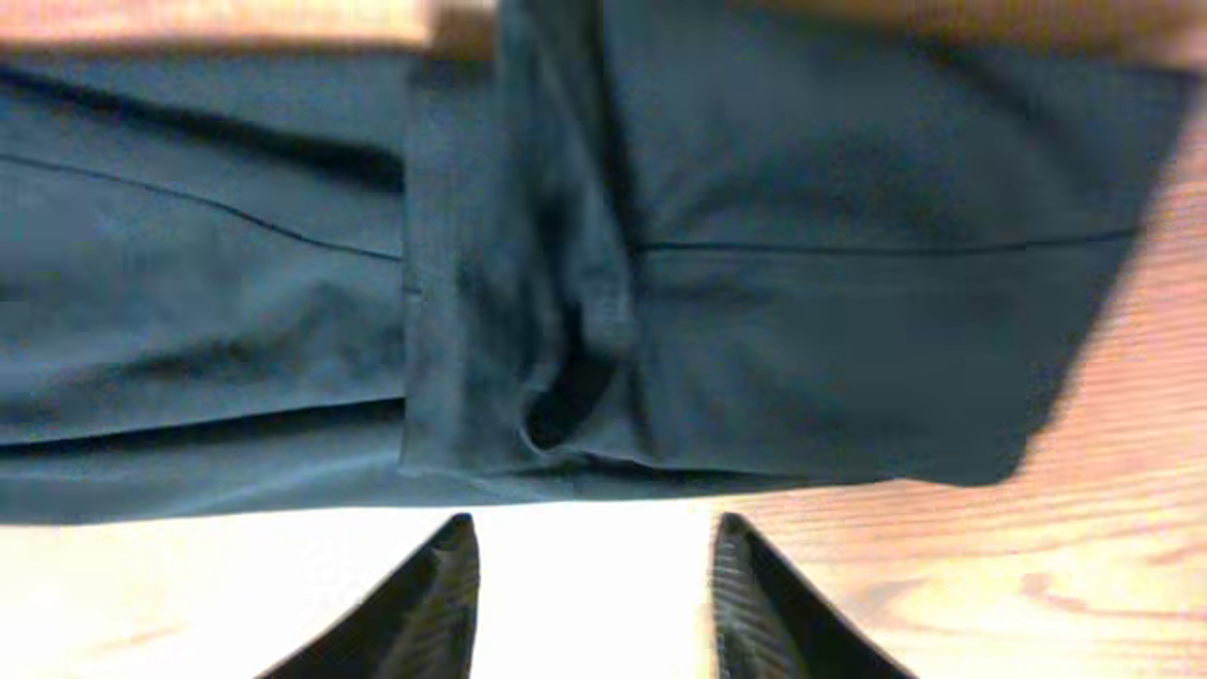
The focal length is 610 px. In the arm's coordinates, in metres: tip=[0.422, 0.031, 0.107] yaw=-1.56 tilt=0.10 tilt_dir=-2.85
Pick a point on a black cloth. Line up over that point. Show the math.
Black cloth: at (698, 253)
Going straight down, the gripper lands at: (591, 289)
Error right in the picture ≈ 0.031 m
Error up in the picture ≈ 0.010 m
Picture right, in the arm's axes = (cos(yaw), sin(yaw)) = (cos(-1.56), sin(-1.56)) = (0.011, -1.000)
Picture up, in the arm's axes = (-sin(yaw), cos(yaw)) = (1.000, 0.011)
Move = error right · picture right + error up · picture up = 0.031 · (0.011, -1.000) + 0.010 · (1.000, 0.011) = (0.010, -0.031) m
Target = tip + move = (0.422, 0.031) + (0.010, -0.031) = (0.432, 0.000) m
Distance to move = √(0.010² + (-0.031)²) = 0.033 m
Already lined up (within 0.02 m)? 0.033 ≥ 0.02, so no
